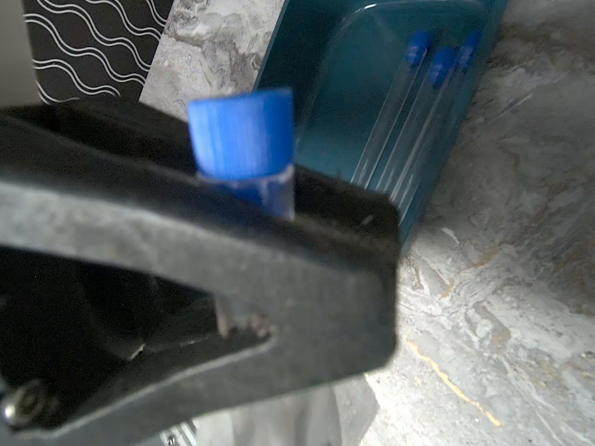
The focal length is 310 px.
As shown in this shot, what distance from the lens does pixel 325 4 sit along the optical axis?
28.4 cm

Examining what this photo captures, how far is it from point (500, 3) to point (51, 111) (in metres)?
0.218

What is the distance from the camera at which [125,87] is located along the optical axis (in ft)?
1.784

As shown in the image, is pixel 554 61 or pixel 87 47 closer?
pixel 554 61

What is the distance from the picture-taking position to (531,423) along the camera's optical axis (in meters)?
0.196

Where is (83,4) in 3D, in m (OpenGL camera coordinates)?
(-0.336, 0.318, -0.463)

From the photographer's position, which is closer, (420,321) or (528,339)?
(528,339)

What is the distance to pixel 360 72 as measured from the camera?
0.290m

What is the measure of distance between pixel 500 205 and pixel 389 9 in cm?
18.2

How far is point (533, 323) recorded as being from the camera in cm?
20.3

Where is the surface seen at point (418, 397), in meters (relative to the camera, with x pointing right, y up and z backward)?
(0.084, -0.116, -0.228)

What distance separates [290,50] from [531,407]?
0.297 metres

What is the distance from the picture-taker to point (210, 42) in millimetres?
430

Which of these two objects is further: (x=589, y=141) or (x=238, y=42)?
(x=238, y=42)

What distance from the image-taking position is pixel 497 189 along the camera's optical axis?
0.225 m

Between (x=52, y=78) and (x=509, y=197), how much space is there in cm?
61.5

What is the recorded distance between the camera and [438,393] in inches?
8.76
